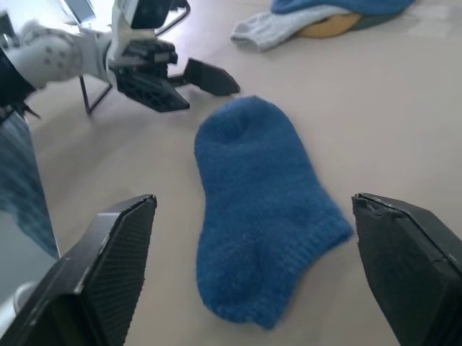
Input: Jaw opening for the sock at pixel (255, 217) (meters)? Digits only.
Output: 0.088
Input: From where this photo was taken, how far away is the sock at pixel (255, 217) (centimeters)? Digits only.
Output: 17.8
